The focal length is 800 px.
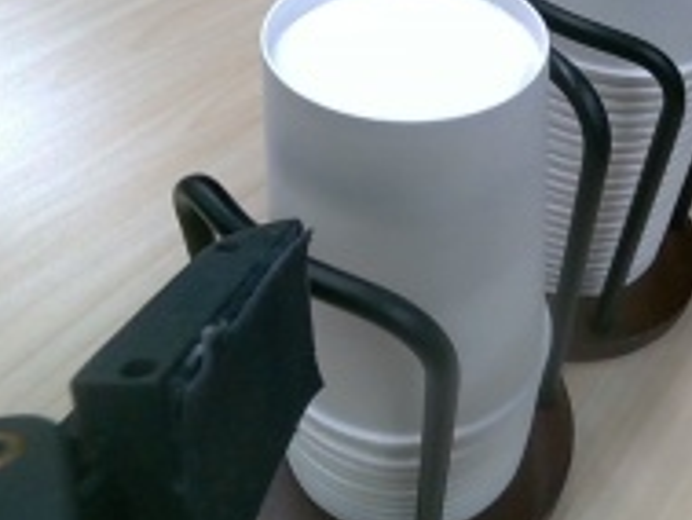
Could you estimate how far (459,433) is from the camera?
197 millimetres

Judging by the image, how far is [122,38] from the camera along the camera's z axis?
415 mm

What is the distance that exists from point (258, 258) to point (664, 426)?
0.691ft

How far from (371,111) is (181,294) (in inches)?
2.40

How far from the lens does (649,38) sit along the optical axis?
20.2 cm

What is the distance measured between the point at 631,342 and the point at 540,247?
0.117 metres

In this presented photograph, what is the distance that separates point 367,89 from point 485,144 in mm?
23

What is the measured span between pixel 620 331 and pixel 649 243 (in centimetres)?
3.4

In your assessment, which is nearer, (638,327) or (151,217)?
(638,327)

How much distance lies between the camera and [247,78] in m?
0.391

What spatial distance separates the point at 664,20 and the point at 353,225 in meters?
0.113

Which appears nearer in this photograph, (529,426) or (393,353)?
(393,353)

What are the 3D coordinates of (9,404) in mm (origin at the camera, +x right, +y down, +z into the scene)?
(-104, 45, 280)

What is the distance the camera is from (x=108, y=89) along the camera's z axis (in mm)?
387

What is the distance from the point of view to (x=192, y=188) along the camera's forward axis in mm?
158

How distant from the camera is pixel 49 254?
0.322 meters

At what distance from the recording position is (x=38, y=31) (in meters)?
0.420

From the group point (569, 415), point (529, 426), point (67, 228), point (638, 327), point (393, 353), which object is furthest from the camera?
point (67, 228)

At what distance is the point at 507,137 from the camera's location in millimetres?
139

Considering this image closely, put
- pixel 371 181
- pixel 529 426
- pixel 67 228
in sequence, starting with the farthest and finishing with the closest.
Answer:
pixel 67 228 → pixel 529 426 → pixel 371 181

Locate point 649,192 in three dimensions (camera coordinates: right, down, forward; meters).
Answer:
(0.088, -0.020, 0.219)

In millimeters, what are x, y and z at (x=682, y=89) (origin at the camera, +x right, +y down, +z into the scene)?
(86, -44, 191)

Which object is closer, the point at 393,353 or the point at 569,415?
the point at 393,353
